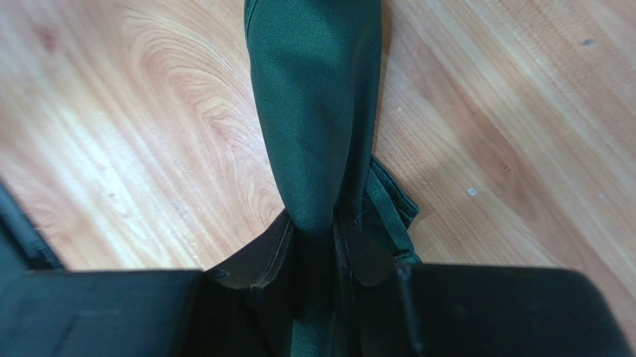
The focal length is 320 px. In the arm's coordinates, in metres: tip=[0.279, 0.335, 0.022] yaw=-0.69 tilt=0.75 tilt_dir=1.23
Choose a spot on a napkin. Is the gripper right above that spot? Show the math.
Napkin: at (317, 111)
Where the gripper would land: (318, 209)
Error right in the image ≈ 0.011 m
Error up in the image ≈ 0.047 m
Image right, in the arm's axes = (cos(yaw), sin(yaw)) = (cos(-0.69), sin(-0.69)) = (0.771, -0.637)
Image up, in the arm's axes = (-sin(yaw), cos(yaw)) = (0.637, 0.771)
Move = error right * image right + error up * image up = 0.011 * (0.771, -0.637) + 0.047 * (0.637, 0.771) = (0.038, 0.029) m
Target = tip + move = (0.279, 0.335) + (0.038, 0.029) = (0.317, 0.364) m
Length of the move = sqrt(0.038^2 + 0.029^2) = 0.048 m
Lined up (within 0.02 m)? 0.048 >= 0.02, so no
